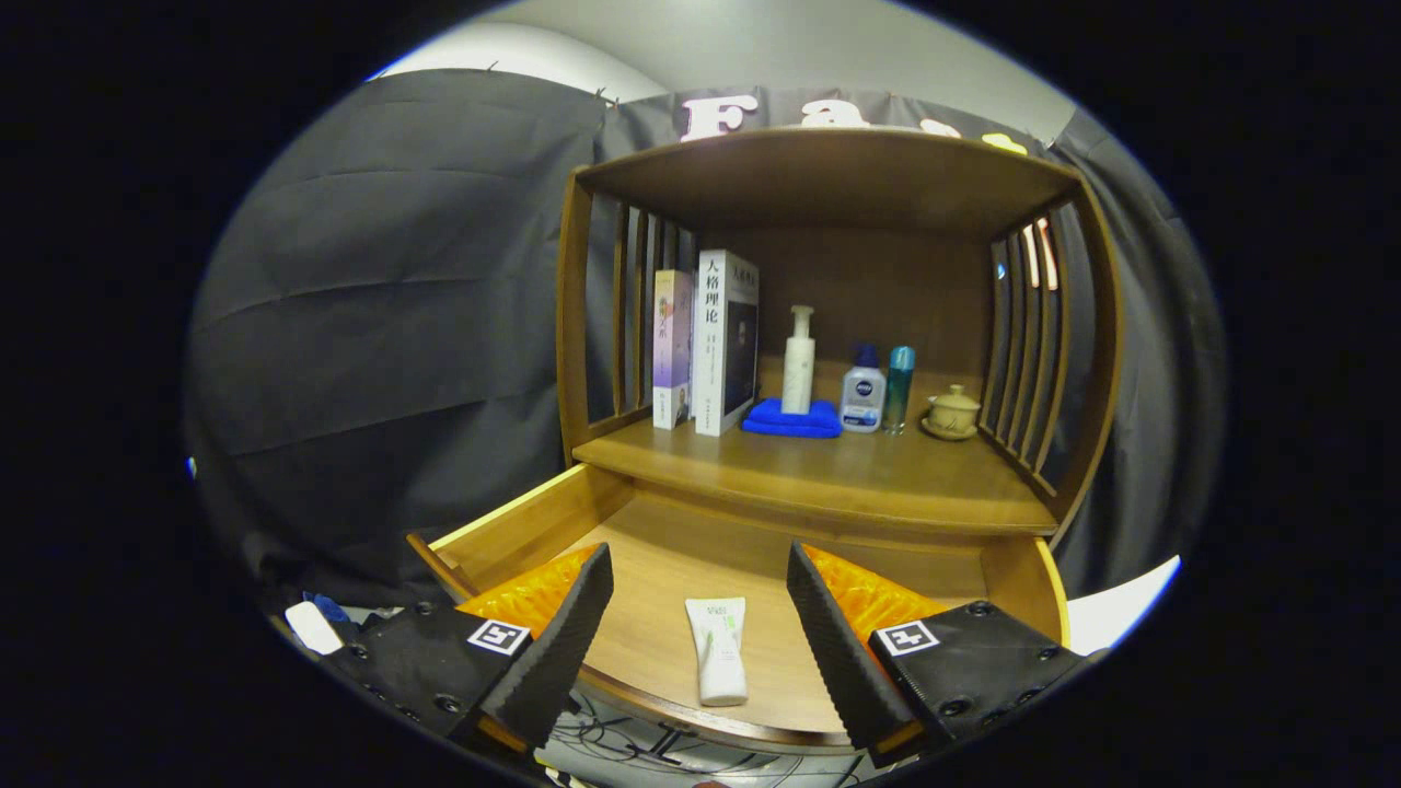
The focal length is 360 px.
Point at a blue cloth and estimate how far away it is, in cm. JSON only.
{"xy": [771, 423], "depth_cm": 46.9}
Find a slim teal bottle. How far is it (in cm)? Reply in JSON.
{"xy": [902, 357], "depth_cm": 44.2}
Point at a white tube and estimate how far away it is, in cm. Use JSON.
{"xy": [717, 614], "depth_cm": 27.6}
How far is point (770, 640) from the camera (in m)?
0.246
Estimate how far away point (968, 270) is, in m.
0.440
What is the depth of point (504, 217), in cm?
71.9
